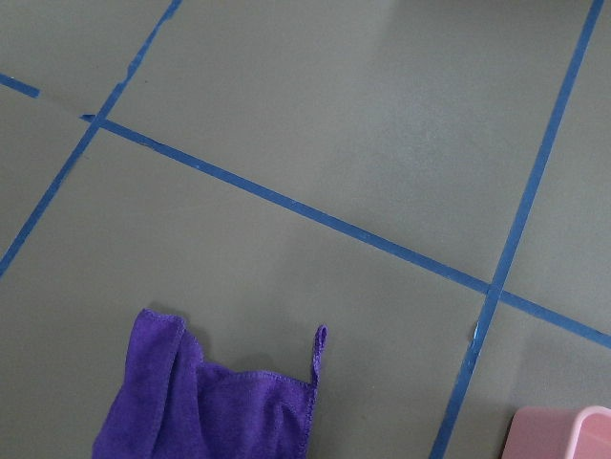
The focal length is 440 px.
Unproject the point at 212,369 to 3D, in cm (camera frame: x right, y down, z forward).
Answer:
(-7.7, 11.5, 36.1)

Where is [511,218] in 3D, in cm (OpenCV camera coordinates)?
(18.4, -0.9, 39.6)

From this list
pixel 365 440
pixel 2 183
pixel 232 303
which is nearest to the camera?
pixel 365 440

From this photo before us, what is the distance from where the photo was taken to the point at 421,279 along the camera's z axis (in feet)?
1.257

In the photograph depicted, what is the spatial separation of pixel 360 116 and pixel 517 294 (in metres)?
0.215

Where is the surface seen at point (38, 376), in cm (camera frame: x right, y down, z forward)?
(-22.4, 12.4, 36.8)

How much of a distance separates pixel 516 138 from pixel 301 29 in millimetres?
239

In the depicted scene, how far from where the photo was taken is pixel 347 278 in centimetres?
38.5

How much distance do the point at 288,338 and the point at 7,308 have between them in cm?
24.7

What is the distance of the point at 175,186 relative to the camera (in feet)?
1.346

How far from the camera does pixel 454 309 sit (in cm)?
37.6

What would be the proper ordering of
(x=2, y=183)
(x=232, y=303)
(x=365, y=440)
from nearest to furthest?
(x=365, y=440)
(x=232, y=303)
(x=2, y=183)

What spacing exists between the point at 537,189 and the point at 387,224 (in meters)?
0.142

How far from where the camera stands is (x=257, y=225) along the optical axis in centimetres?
39.9

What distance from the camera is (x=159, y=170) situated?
41.5 cm

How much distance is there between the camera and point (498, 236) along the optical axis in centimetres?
39.2

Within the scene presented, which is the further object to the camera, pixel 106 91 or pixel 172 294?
pixel 106 91

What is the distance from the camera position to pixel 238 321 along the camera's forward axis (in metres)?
0.378

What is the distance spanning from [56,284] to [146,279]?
0.259 ft

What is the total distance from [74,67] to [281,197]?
0.833 ft

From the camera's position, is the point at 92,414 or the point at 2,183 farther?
the point at 2,183

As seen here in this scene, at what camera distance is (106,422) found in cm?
33.8

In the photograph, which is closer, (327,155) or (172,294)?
(172,294)
